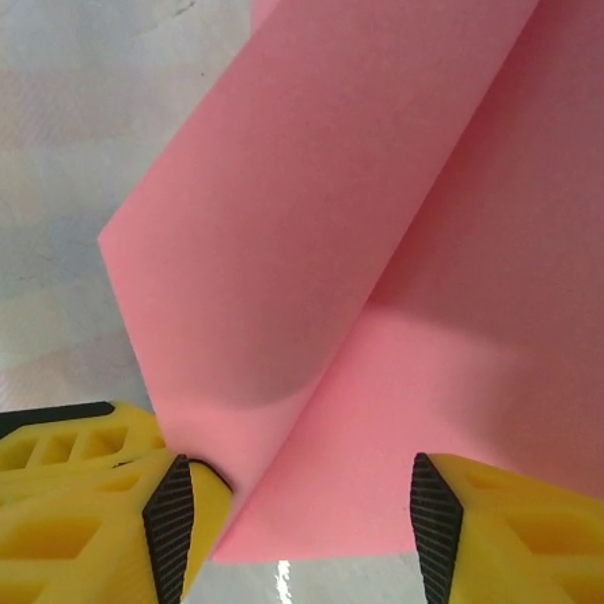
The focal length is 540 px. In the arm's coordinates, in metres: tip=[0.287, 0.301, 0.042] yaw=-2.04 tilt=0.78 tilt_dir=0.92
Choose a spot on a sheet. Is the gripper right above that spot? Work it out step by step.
Sheet: pixel (436, 197)
Going straight down, the gripper lands at: (401, 409)
Gap right in the picture ≈ 0.005 m
Gap up in the picture ≈ 0.046 m
Picture right, in the arm's axes = (cos(yaw), sin(yaw)) = (cos(-2.04), sin(-2.04)) = (-0.452, -0.892)
Picture up, in the arm's axes = (-sin(yaw), cos(yaw)) = (0.892, -0.452)
Move = gap right * picture right + gap up * picture up = 0.005 * (-0.452, -0.892) + 0.046 * (0.892, -0.452) = (0.039, -0.025) m
Target = tip + move = (0.287, 0.301) + (0.039, -0.025) = (0.326, 0.276) m
Length of the move = sqrt(0.039^2 + (-0.025)^2) = 0.046 m
Lined up (within 0.02 m)? 0.046 >= 0.02, so no
